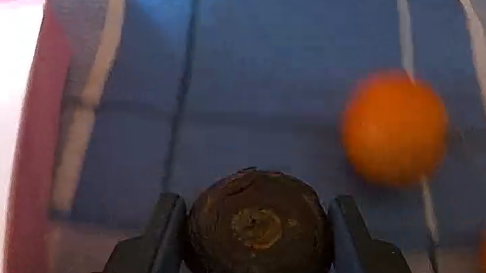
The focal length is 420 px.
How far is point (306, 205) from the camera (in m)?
0.106
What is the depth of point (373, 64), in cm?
17.1
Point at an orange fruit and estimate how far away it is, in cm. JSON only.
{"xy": [392, 120], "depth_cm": 12.6}
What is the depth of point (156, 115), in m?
0.158
